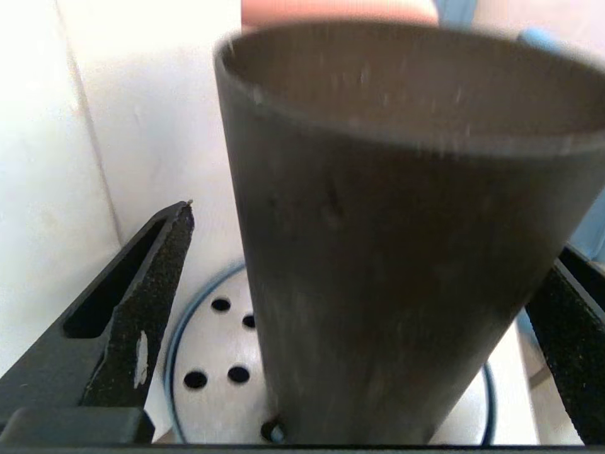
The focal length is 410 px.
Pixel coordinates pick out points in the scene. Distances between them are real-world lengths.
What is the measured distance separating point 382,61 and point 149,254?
8.5 cm

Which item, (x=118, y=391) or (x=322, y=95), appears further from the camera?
(x=322, y=95)

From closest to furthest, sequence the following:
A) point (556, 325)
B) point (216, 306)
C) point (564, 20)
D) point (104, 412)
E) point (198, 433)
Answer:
point (104, 412) < point (556, 325) < point (198, 433) < point (216, 306) < point (564, 20)

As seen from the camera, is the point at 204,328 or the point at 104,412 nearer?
the point at 104,412

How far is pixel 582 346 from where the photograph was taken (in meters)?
0.089

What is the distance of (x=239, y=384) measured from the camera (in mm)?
160

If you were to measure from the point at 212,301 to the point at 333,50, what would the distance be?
0.125 metres

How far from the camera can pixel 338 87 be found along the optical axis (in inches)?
4.68

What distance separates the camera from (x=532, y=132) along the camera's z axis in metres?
0.106

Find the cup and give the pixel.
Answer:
(409, 252)

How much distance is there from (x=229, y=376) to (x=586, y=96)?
0.487ft

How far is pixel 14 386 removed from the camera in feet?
0.236

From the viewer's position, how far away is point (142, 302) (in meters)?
0.096

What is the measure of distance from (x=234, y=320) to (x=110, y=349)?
106mm

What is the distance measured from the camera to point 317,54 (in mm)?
112

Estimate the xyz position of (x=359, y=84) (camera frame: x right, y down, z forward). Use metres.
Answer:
(0.017, -0.042, 0.121)

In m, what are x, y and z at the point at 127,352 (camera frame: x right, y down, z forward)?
(-0.037, 0.027, 0.087)

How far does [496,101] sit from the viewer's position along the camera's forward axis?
113 millimetres
